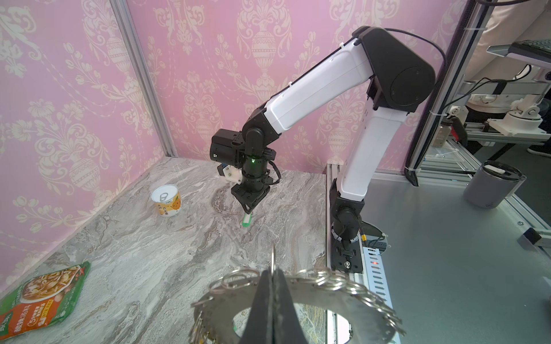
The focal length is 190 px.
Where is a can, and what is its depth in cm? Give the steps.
Location: (165, 196)
Edge pixels: (161, 186), (173, 215)
Span in the image = √((173 − 161)² + (215 − 186)²) = 31 px
Actual span ≈ 9.3 cm
Distance = focal length × actual span / span in the image = 190 × 9.3 / 31 = 57.0 cm
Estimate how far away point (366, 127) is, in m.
0.333
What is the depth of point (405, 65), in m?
0.260
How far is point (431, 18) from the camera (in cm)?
49.5
